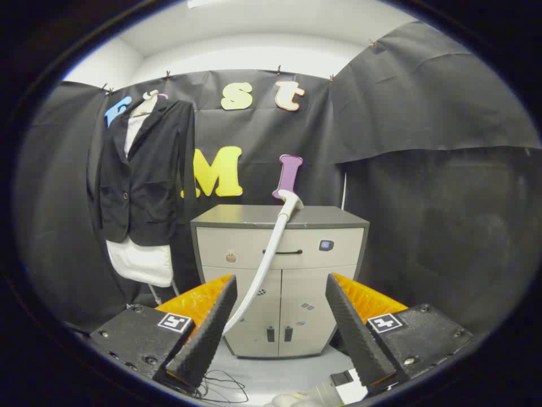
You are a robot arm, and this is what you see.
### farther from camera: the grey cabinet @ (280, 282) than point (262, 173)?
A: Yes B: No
B

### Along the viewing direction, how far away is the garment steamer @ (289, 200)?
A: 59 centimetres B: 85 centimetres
A

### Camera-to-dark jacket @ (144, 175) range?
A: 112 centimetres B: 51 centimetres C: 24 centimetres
B

